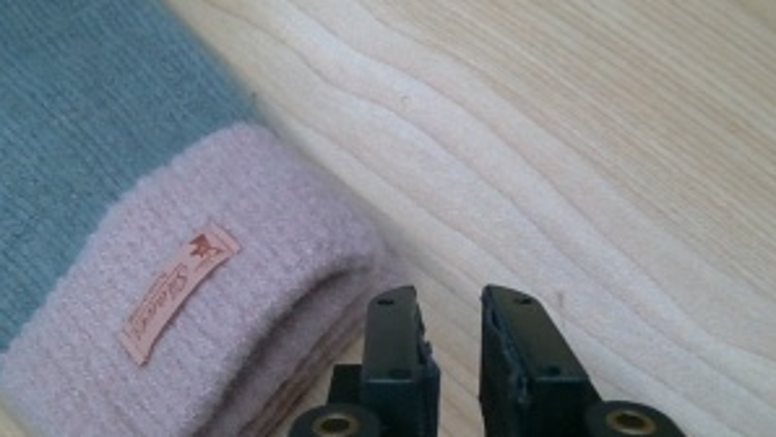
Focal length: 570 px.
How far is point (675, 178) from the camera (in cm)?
16.3
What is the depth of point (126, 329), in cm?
11.9
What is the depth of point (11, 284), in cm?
14.8
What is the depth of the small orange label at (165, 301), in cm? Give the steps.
True size ≈ 3.2 cm
Edges: (126, 348), (223, 232)
Size in pixels = √((223 − 126)² + (348 − 232)²) = 151 px
Depth = focal length × true size ÷ size in pixels = 570 × 3.2 ÷ 151 = 12.1 cm
